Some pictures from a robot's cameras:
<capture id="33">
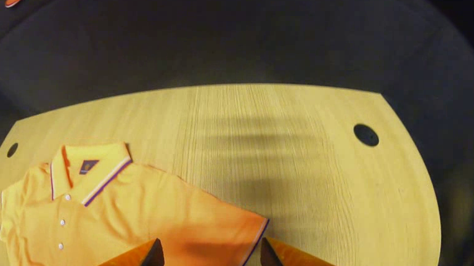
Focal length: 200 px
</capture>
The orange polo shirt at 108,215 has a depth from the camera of nineteen centimetres.
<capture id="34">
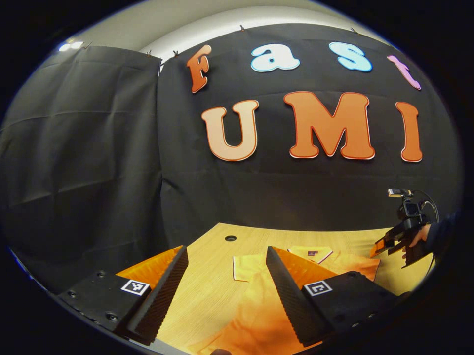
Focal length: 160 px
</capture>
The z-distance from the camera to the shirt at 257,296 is thirty-two centimetres.
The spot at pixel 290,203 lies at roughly seventy centimetres from the camera.
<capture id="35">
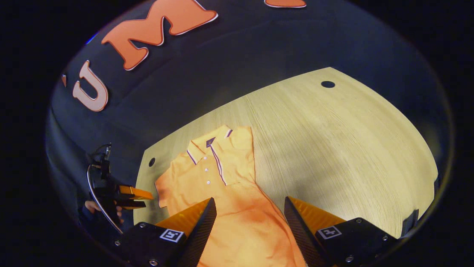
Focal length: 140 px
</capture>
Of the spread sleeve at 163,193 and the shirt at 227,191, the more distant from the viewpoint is the spread sleeve.
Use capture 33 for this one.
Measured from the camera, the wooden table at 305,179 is twenty-three centimetres away.
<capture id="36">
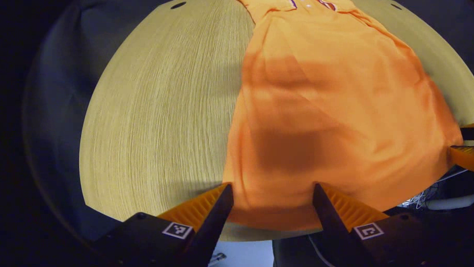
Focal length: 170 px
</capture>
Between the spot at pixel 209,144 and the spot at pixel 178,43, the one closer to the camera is the spot at pixel 209,144.
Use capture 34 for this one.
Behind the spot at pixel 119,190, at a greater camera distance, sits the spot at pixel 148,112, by sixteen centimetres.
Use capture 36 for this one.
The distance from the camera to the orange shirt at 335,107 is fifteen centimetres.
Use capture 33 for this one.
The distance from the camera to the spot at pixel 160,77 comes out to thirty-four centimetres.
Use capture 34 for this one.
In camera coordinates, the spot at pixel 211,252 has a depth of fifty-seven centimetres.
